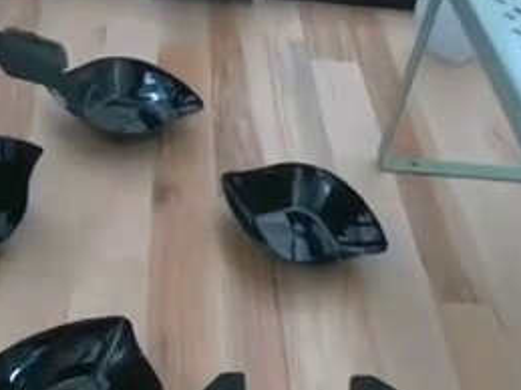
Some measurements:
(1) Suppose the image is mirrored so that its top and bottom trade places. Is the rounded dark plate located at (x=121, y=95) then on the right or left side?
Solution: left
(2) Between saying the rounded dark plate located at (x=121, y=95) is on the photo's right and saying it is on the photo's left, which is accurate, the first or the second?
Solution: the second
